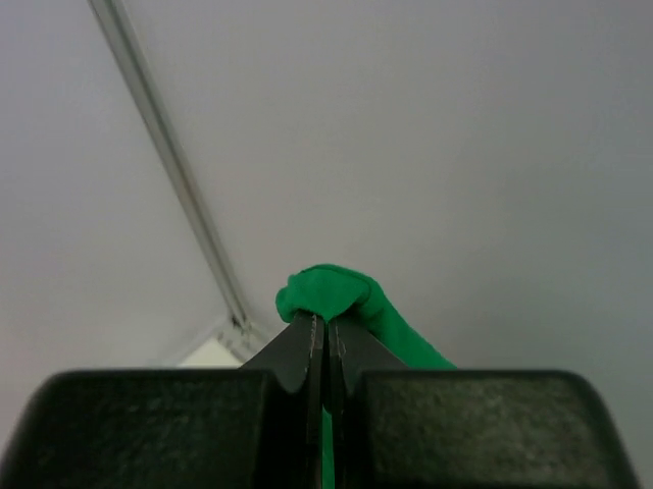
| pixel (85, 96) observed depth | 50.2 centimetres. |
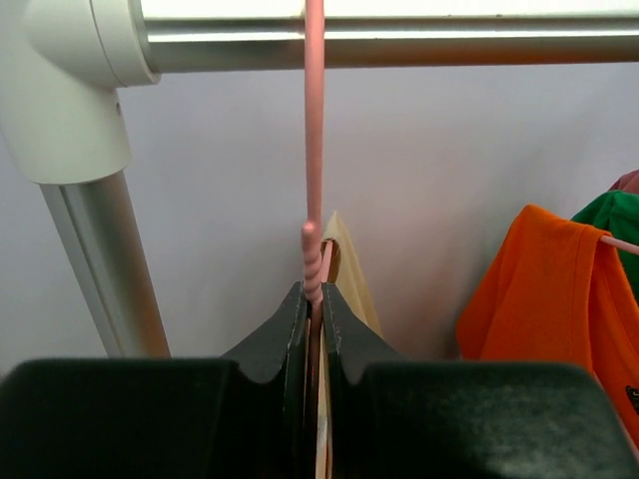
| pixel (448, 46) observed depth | 9.0 centimetres. |
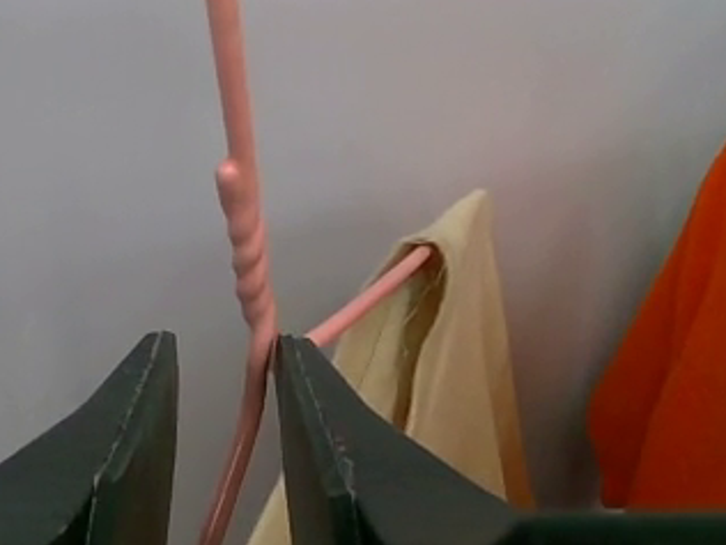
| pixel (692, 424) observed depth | 39.7 centimetres. |
